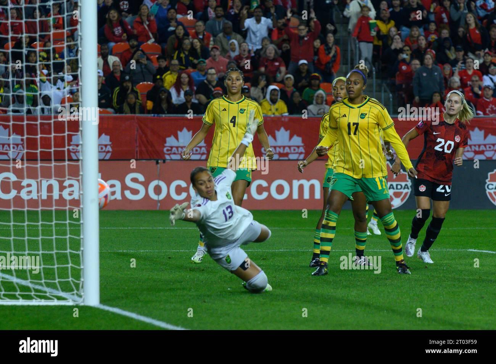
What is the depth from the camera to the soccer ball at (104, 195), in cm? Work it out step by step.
Edges: (100, 178), (101, 209)
True size across the view ≈ 29.2 cm
Apparent size = √((101 − 100)² + (209 − 178)²) = 31 px
Focal length ≈ 710 px
Distance from the camera = focal length × true size ÷ apparent size = 710 × 29.2 ÷ 31 = 668.8 cm
